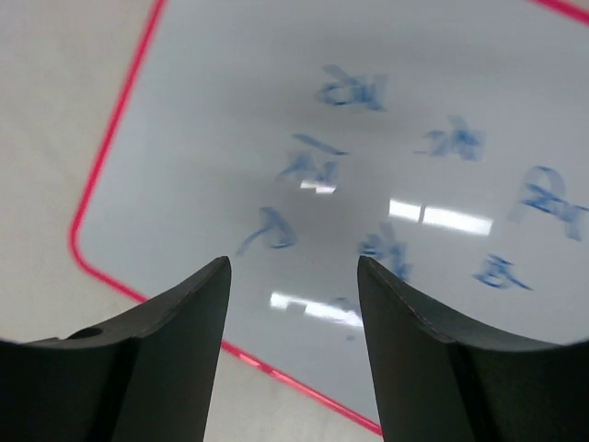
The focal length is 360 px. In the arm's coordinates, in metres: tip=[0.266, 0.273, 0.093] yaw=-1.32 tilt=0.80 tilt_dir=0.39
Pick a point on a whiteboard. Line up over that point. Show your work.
Whiteboard: pixel (293, 138)
Spot straight below the gripper: (313, 240)
Offset right in the picture ≈ -0.013 m
Offset up in the picture ≈ 0.065 m
Picture right, in the arm's axes = (cos(yaw), sin(yaw)) = (cos(-1.32), sin(-1.32)) = (0.248, -0.969)
Picture up, in the arm's axes = (-sin(yaw), cos(yaw)) = (0.969, 0.248)
Move = offset right * picture right + offset up * picture up = -0.013 * (0.248, -0.969) + 0.065 * (0.969, 0.248) = (0.060, 0.029) m
New position = tip + move = (0.266, 0.273) + (0.060, 0.029) = (0.326, 0.302) m
Length of the move = sqrt(0.060^2 + 0.029^2) = 0.067 m
Lined up already (within 0.02 m)? 0.067 >= 0.02, so no
